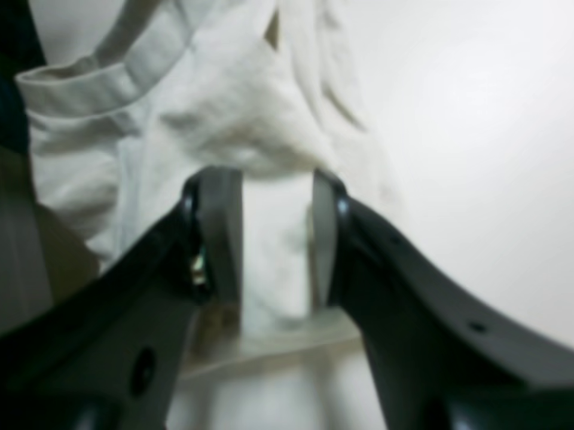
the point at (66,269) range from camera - 1318 mm
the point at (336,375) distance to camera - 160 mm
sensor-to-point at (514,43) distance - 150 mm
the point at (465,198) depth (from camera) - 151 mm
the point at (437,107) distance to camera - 158 mm
